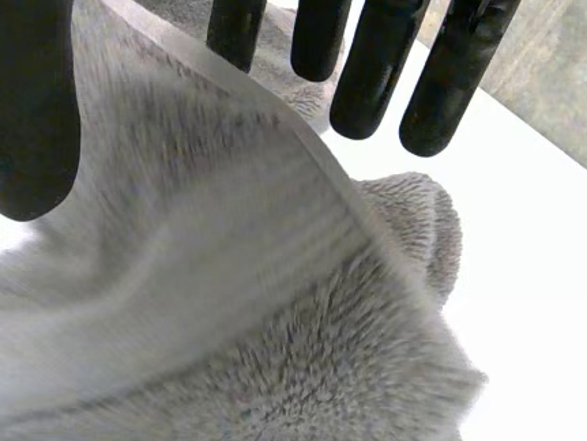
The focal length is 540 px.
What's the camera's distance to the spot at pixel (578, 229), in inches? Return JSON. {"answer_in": 20.3}
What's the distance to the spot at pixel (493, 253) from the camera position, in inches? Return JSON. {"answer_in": 18.1}
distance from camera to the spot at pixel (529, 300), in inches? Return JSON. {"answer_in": 17.2}
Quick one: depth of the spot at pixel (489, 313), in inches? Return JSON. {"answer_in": 16.4}
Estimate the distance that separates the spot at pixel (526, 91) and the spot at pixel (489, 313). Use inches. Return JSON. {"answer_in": 12.3}
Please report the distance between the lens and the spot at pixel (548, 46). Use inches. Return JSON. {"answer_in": 23.1}
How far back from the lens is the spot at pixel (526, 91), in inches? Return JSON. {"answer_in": 24.2}
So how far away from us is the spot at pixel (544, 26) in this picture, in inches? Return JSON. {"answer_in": 23.0}
